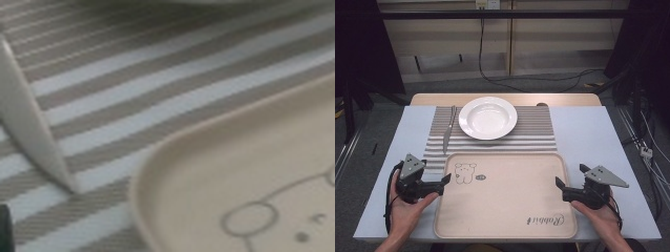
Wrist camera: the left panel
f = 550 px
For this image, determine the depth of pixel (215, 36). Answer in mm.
285

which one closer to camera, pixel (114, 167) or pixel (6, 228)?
pixel (6, 228)

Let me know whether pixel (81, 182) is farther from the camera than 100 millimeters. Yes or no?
yes

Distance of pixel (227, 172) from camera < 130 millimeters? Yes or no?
no

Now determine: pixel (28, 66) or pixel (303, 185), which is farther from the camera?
pixel (28, 66)

